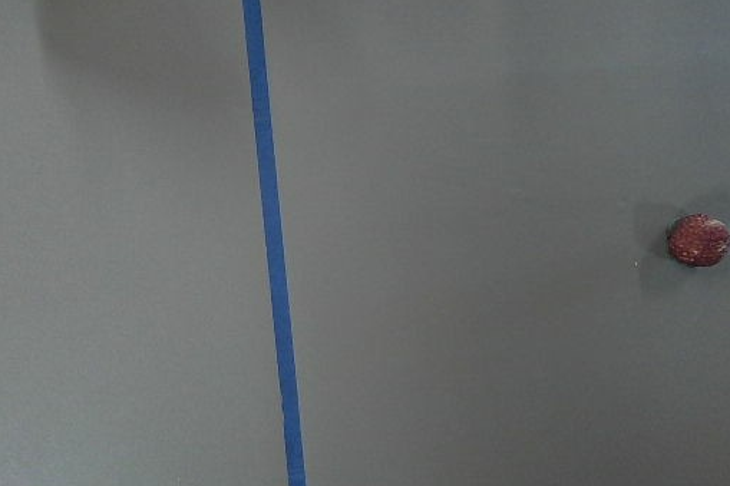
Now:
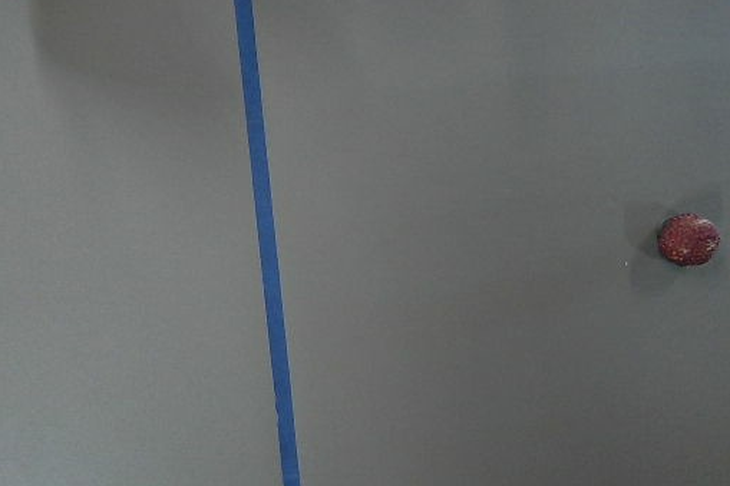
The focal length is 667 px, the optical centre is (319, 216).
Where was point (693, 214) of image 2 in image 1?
[704, 215]
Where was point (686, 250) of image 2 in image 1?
[697, 251]
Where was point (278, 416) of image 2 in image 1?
[284, 416]
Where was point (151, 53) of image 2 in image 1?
[158, 49]
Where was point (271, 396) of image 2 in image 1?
[277, 395]
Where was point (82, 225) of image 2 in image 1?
[87, 222]
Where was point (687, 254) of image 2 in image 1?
[698, 255]
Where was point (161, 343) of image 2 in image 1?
[166, 341]
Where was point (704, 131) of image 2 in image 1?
[716, 130]
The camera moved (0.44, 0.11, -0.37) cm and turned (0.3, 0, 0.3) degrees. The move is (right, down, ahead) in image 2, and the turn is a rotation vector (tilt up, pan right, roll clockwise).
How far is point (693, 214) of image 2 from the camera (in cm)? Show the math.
In image 1: (704, 215)
Lens distortion: small
Corrected for the turn = (704, 215) rotated by (-0.3, 0, -0.3) degrees = (704, 216)
Shift in x = 704 - 693 = 11 px
Pixels from centre = 704 - 319 = 385 px
Depth = (focal length * move right - pixels from centre * move ahead) / shift = (667 * 0.44 - 385 * (-0.37)) / 11 = (293.48 - (-142.45)) / 11 = 435.93 / 11 = 39.6 cm
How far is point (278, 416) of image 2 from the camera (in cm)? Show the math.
In image 1: (284, 416)
Lens distortion: small
Corrected for the turn = (284, 416) rotated by (-0.3, 0, -0.3) degrees = (285, 420)
Shift in x = 285 - 278 = 7 px, too small to triangulate
Depth by eye ≈ 38.9 cm
